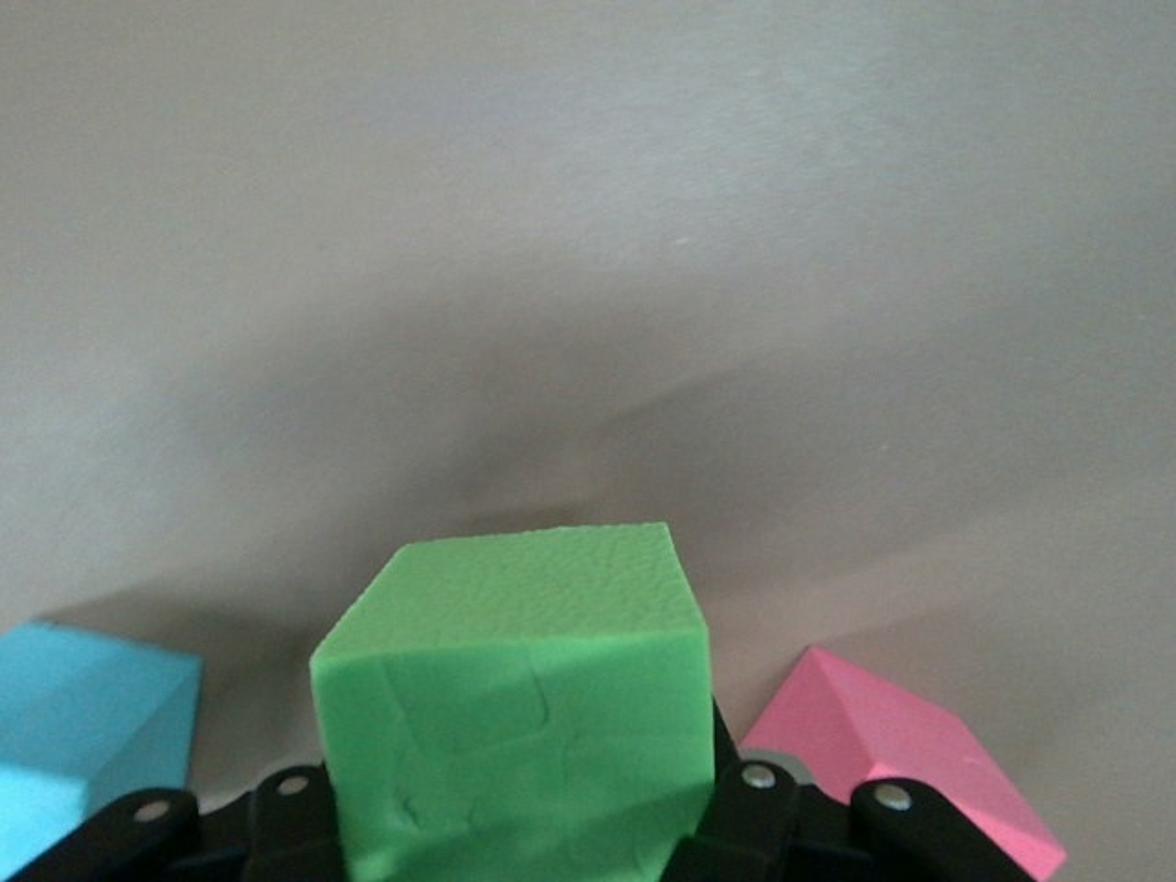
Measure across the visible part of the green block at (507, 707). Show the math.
True size: about 5.9 cm
Endpoints: (318, 716), (709, 699)
Size in the image = sqrt((709 - 318)^2 + (716 - 699)^2) = 391 px
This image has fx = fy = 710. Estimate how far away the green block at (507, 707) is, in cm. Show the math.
Depth = focal length * true size / size in the image = 710 * 5.9 / 391 = 10.7 cm
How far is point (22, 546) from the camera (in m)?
0.23
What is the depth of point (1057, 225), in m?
0.20
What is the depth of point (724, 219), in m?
0.20
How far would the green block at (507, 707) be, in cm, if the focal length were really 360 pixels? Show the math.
Depth = focal length * true size / size in the image = 360 * 5.9 / 391 = 5.4 cm
